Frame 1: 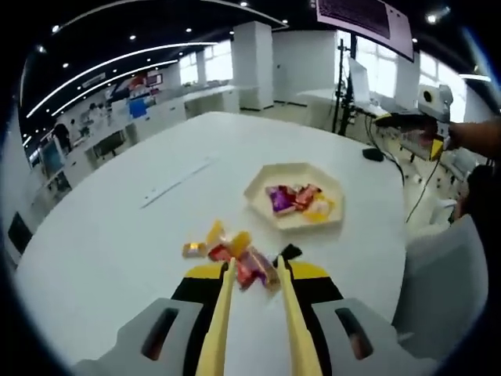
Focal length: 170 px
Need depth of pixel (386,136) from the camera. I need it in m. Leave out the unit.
2.632
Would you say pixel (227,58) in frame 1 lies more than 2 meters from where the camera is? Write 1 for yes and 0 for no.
1
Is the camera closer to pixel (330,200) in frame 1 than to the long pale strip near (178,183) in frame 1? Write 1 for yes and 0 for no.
1
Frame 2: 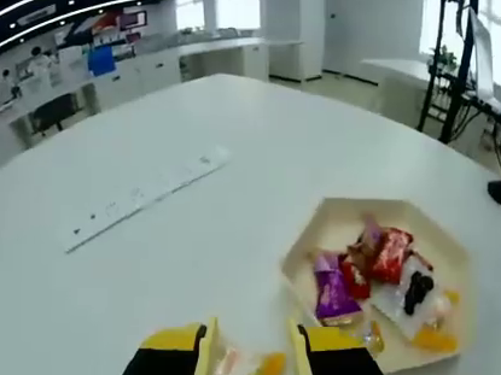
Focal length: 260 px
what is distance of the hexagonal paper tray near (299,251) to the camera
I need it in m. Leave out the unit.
0.235
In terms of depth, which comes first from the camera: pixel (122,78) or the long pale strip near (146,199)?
long pale strip near (146,199)
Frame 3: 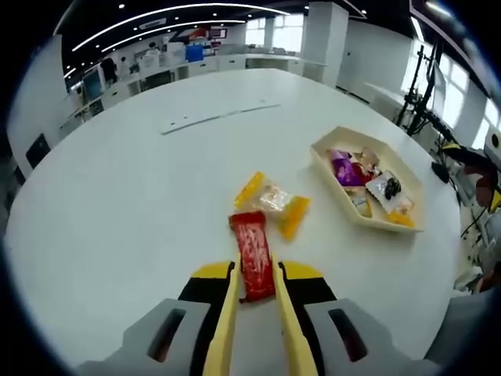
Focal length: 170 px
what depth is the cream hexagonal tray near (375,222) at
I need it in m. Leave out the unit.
0.138
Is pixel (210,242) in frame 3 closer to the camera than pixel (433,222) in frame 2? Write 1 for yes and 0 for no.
1
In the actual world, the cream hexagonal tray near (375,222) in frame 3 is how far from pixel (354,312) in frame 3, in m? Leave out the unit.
0.126
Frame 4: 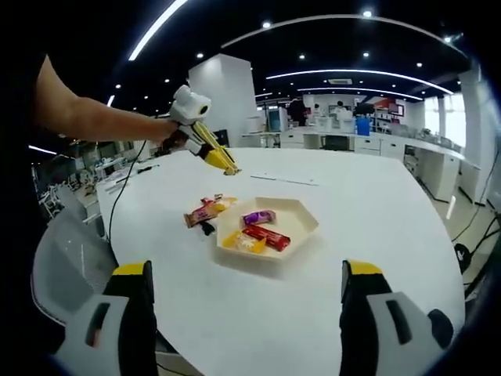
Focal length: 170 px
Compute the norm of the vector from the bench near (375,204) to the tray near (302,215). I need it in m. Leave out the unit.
0.244
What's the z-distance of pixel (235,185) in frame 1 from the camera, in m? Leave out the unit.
0.403
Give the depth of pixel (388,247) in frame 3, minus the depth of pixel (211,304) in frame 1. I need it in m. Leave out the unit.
0.084
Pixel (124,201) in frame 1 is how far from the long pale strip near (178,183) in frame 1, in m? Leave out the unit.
0.187
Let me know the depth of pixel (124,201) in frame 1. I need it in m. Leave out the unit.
0.376
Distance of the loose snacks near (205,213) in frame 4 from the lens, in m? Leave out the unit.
0.423
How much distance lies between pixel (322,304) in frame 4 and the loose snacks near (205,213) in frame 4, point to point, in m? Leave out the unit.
0.347
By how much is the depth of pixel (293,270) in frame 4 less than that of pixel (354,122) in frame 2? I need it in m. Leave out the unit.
0.321
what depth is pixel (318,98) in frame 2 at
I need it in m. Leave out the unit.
0.714
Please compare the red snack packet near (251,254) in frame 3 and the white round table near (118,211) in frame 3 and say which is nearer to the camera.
red snack packet
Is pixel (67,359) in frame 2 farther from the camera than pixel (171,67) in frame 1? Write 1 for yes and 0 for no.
0
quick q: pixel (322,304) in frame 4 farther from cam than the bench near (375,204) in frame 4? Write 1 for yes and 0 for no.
0
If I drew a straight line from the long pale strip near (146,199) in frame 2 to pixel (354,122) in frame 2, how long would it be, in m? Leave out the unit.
0.485
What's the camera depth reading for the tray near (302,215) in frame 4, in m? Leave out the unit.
0.359
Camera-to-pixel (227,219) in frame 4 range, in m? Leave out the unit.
0.382
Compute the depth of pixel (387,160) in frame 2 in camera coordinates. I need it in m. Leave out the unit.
0.420
